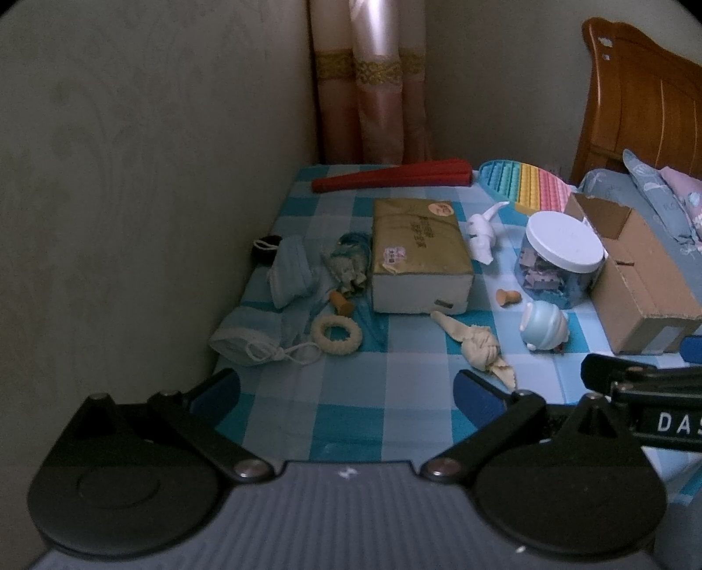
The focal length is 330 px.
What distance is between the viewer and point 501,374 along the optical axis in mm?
255

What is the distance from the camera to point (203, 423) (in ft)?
0.248

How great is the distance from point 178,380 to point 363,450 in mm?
161

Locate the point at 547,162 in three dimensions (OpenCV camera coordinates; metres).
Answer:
(0.809, -0.532, 1.074)

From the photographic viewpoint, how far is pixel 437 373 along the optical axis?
27.2 cm

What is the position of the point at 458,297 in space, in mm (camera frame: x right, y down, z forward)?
(104, 4, 297)

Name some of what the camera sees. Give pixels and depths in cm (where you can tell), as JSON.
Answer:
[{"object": "tissue pack", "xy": [419, 252], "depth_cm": 29.4}, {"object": "ring", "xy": [337, 336]}, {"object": "small brown peg", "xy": [341, 301], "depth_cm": 32.0}]

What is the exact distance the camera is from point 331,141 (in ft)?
2.219

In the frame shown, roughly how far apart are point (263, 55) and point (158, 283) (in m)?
0.330

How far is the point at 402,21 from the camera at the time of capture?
18.61 inches

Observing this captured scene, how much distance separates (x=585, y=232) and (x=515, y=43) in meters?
0.990

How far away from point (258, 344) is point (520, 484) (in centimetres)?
24.4

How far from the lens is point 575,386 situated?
0.244 m

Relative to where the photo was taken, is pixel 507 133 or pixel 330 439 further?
pixel 507 133

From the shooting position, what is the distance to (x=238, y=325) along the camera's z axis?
0.957 feet

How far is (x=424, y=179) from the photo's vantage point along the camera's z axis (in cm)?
50.4

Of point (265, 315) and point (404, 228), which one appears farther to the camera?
point (404, 228)
